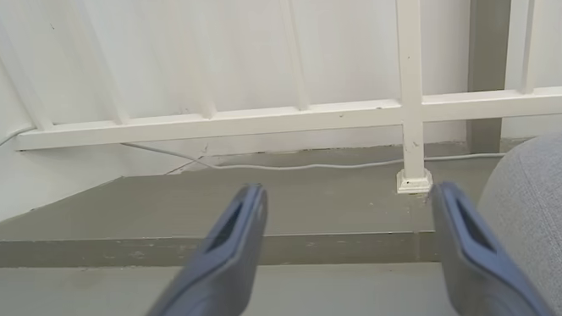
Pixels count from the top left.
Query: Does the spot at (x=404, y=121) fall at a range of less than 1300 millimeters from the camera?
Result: yes
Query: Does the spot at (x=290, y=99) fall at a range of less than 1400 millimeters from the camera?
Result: yes
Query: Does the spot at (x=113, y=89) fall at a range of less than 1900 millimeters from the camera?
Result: yes
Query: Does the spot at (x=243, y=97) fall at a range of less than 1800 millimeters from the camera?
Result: yes
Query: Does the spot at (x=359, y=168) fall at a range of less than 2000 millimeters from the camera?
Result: yes
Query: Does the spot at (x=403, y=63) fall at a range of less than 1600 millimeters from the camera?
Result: yes
